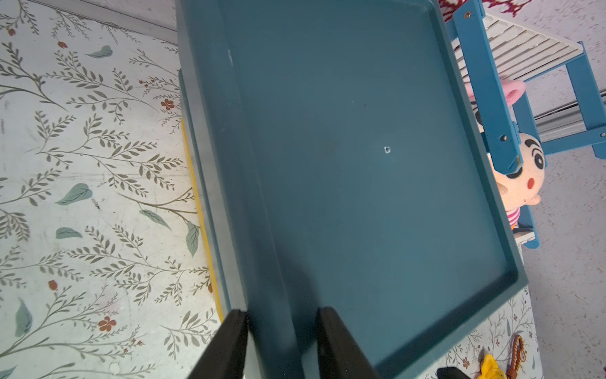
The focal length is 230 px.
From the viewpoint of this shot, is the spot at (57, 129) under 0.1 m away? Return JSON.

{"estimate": false}

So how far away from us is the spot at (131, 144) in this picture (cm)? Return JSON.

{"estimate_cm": 26.2}

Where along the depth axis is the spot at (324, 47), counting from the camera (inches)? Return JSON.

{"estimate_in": 4.8}

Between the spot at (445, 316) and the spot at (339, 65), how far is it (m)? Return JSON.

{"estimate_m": 0.134}

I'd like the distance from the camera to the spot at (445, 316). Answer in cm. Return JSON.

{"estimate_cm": 12.3}

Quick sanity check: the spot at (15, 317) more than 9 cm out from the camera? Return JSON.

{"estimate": true}

